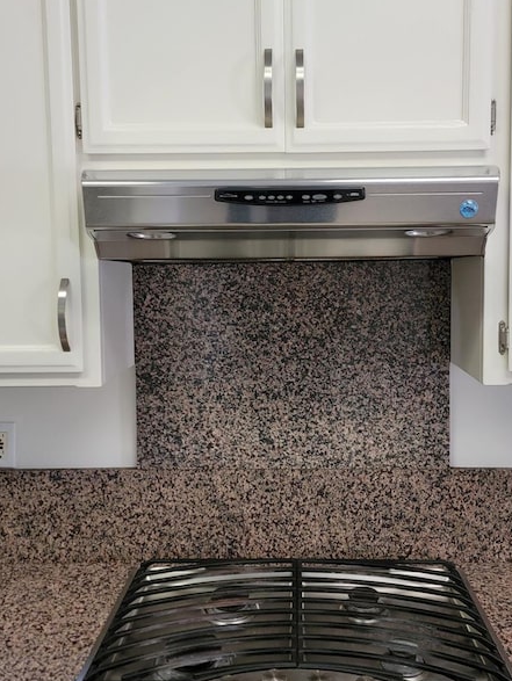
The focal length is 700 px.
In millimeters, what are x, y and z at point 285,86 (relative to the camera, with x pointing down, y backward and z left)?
(-458, -1236, -52)

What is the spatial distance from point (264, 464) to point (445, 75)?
2.98ft

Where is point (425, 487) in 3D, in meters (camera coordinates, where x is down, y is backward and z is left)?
(0.32, -1.54, -0.37)

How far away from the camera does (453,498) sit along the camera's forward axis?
1541 mm

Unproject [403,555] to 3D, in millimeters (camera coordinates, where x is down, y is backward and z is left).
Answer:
(471, -1561, -326)

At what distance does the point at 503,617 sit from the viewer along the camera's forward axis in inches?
52.4

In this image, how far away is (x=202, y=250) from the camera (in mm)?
1299

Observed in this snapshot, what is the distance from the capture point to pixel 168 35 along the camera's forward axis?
4.04ft

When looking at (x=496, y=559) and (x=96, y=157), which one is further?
(x=496, y=559)

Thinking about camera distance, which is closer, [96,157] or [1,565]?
[96,157]

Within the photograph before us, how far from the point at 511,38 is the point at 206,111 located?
0.56 metres

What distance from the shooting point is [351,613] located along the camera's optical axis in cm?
135

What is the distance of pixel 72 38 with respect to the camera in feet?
4.13

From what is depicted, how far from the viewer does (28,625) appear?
4.48ft

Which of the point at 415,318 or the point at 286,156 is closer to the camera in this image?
the point at 286,156

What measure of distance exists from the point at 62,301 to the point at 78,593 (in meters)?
0.62

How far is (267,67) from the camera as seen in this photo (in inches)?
47.6

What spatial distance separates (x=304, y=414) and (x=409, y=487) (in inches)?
11.0

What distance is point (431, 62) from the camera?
1207 millimetres

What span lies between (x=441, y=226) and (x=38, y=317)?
0.75m

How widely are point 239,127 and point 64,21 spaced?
0.37m
